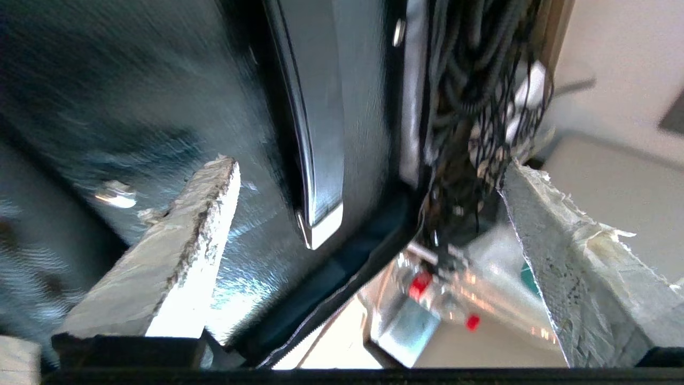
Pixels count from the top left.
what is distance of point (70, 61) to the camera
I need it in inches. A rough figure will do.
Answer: 3
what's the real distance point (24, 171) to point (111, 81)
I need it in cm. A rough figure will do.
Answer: 3
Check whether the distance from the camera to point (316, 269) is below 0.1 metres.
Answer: No.
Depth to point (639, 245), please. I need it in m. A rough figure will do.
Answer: 0.68
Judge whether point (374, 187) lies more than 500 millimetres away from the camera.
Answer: No.
